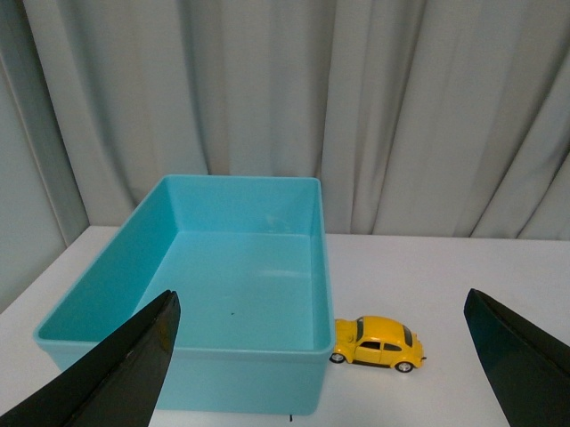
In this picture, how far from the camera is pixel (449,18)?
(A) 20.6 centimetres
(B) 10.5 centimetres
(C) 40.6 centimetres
(C)
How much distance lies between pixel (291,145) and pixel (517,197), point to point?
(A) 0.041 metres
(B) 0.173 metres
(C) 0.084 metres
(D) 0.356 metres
(D)
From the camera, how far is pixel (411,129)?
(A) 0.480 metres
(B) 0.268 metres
(A)
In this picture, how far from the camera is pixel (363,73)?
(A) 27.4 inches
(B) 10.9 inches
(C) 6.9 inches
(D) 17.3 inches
(D)
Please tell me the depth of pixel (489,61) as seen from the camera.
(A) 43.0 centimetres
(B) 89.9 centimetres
(A)
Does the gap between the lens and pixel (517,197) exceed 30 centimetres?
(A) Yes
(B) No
(A)
